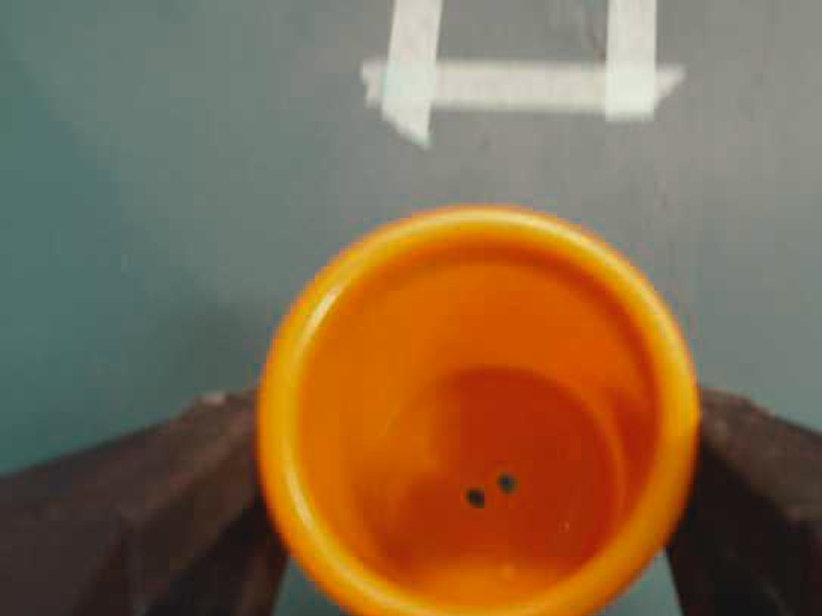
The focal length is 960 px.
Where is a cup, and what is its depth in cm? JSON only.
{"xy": [477, 426], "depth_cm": 15.8}
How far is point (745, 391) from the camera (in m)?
0.180
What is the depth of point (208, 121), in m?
0.214
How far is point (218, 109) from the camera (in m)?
0.215
